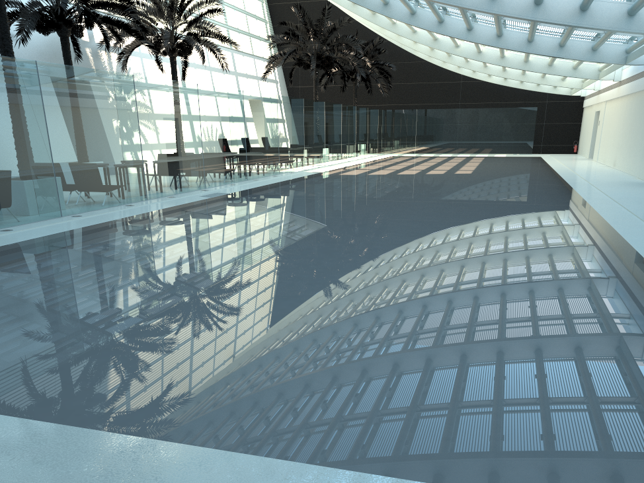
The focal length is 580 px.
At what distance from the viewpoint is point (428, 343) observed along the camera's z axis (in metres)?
4.34

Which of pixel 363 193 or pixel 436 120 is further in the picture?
pixel 436 120

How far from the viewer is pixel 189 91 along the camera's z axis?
1559 cm

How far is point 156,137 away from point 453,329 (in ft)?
36.5

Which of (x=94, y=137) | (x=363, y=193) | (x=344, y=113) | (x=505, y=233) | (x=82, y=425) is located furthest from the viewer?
(x=344, y=113)

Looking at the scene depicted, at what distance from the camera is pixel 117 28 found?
19.1 m

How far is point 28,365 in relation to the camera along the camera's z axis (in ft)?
13.1

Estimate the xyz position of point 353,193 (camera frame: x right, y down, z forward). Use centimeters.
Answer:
(81, -118, 1524)

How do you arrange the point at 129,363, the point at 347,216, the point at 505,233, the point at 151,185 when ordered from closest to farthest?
the point at 129,363
the point at 505,233
the point at 347,216
the point at 151,185

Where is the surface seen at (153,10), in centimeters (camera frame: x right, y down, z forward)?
(-612, -822, 2279)

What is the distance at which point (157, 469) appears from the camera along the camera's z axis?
8.61ft

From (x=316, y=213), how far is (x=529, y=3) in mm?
6818

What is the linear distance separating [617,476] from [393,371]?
5.17 feet

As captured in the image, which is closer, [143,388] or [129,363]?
[143,388]

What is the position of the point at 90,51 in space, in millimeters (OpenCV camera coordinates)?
(-8343, -6714, 22452)

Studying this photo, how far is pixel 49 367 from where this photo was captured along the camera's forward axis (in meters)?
3.95

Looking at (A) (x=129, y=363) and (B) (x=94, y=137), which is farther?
(B) (x=94, y=137)

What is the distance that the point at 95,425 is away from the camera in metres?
3.10

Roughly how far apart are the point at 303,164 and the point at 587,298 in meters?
19.3

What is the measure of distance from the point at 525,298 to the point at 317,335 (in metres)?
2.23

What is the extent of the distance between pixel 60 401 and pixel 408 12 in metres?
19.4

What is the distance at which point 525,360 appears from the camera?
3992 mm

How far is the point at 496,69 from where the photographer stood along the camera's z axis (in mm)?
31176
